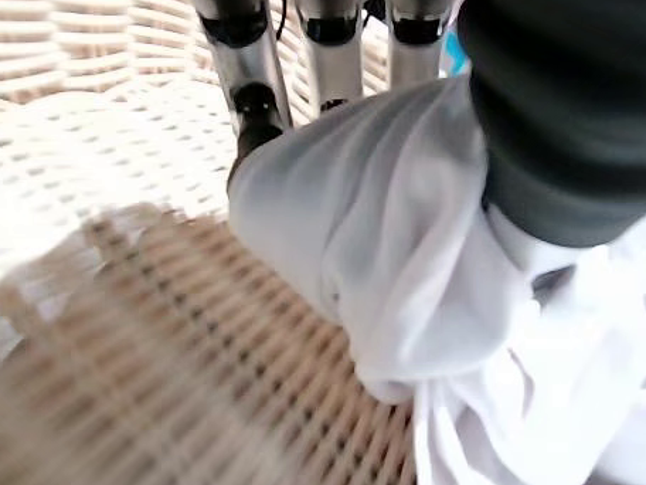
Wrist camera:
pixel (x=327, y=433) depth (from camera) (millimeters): 159
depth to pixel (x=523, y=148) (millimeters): 64
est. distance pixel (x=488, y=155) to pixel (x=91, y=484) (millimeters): 127
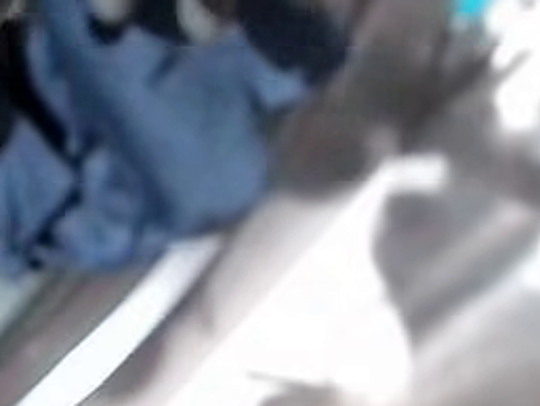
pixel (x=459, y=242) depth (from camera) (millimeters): 533
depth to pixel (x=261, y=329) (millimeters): 579
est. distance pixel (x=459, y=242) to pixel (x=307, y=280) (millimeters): 114
